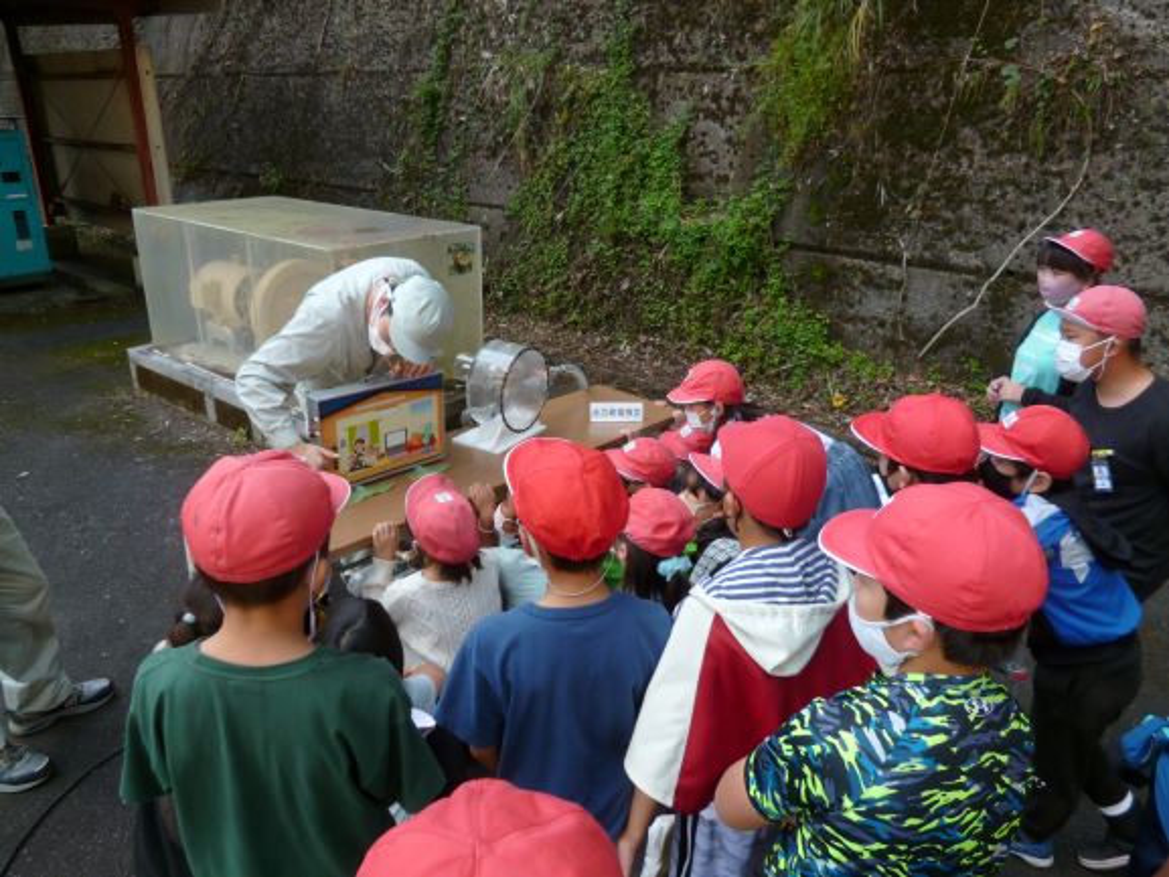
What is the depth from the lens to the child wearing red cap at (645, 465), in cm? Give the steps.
Opposite edges: (609, 460), (676, 460)
Real size across the view ≈ 24.4 cm
Apparent size = 676 − 609 = 67 px
Focal length ≈ 820 px
Depth = focal length × real size ÷ apparent size = 820 × 24.4 ÷ 67 = 298.6 cm
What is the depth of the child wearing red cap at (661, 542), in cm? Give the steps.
Opposite edges: (664, 488), (649, 600)
Real size across the view ≈ 33.7 cm
Apparent size = √((664 − 649)² + (600 − 488)²) = 113 px
Depth = focal length × real size ÷ apparent size = 820 × 33.7 ÷ 113 = 244.5 cm
